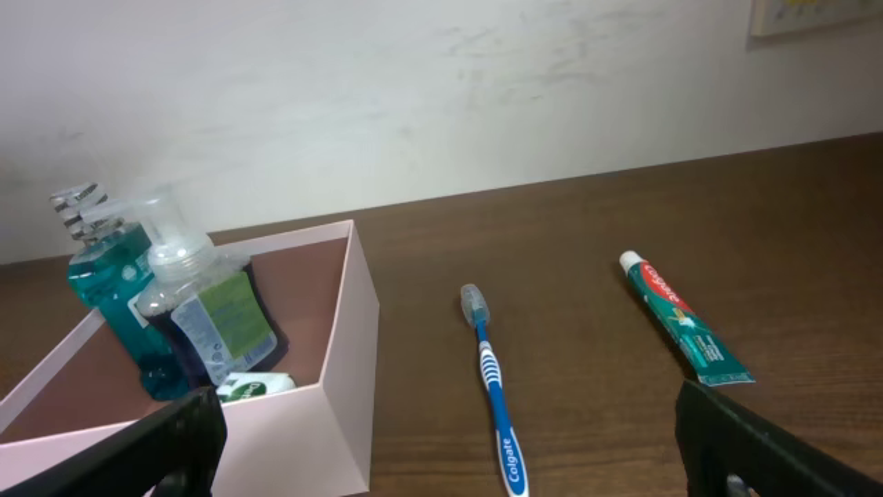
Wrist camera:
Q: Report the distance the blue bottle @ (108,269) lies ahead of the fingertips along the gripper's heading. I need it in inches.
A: Roughly 8.0 in ahead of the tips.
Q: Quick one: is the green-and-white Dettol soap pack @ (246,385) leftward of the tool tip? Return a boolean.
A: True
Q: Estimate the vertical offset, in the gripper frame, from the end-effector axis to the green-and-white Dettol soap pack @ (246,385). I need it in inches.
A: It's 6.0 in down in the gripper's frame.
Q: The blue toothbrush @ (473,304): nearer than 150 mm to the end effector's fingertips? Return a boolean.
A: False
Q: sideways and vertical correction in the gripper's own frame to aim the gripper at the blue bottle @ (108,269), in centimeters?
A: Aligning the claw with the blue bottle @ (108,269) in the gripper frame takes 23.2 cm left and 7.2 cm down.
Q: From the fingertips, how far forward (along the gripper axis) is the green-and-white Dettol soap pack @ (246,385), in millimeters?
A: Roughly 176 mm.
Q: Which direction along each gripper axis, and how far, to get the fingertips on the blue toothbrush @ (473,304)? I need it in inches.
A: It's 1.1 in right, 5.0 in down and 9.8 in forward.
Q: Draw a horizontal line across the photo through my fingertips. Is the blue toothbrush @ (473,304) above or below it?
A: The blue toothbrush @ (473,304) appears above the fingertips in the photo.
